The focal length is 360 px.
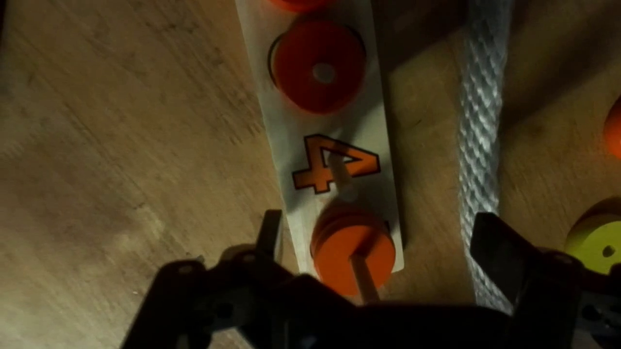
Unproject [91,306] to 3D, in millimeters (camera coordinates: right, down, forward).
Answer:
(-115, 68, 185)

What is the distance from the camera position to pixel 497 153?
0.547ft

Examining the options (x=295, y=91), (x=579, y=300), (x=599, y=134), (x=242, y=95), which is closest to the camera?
(x=579, y=300)

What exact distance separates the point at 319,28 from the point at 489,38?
2.87 inches

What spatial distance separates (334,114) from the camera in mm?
153

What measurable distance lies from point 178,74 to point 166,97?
1.1cm

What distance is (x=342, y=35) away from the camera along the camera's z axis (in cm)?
13.2

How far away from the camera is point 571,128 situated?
0.586ft

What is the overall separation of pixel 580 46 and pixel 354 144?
116 millimetres

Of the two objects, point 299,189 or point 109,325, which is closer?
point 299,189

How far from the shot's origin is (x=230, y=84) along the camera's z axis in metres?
0.157

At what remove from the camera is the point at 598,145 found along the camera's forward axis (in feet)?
0.600

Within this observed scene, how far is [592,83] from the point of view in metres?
0.172

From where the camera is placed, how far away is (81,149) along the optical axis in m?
0.160

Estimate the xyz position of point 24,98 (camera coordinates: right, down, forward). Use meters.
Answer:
(-0.122, -0.033, 0.152)

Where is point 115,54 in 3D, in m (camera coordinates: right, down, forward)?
(-0.082, -0.052, 0.149)

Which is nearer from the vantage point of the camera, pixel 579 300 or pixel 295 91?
pixel 579 300

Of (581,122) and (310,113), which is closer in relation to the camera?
(310,113)

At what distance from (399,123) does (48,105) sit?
15.6cm

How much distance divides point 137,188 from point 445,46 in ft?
0.514

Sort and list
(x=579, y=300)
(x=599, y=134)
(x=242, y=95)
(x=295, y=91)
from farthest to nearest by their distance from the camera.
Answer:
(x=599, y=134), (x=242, y=95), (x=295, y=91), (x=579, y=300)

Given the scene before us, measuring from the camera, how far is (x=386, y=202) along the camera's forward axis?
0.554ft
